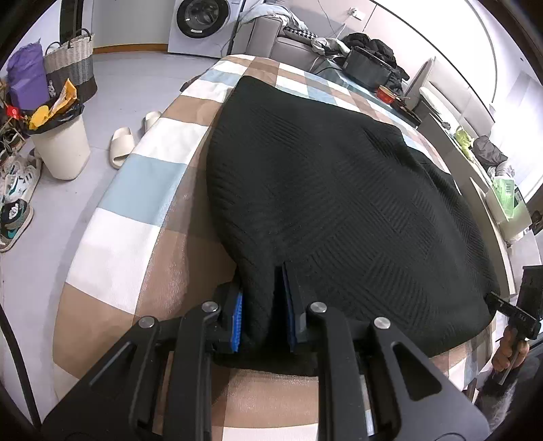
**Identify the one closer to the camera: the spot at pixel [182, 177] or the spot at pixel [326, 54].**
the spot at pixel [182, 177]

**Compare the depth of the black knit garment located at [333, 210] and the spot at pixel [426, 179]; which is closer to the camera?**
the black knit garment located at [333, 210]

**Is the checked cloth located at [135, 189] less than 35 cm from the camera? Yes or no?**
yes

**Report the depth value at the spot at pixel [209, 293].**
roughly 13.6 cm

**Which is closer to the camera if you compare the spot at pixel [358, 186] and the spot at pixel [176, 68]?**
the spot at pixel [358, 186]

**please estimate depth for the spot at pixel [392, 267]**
roughly 16.7 cm

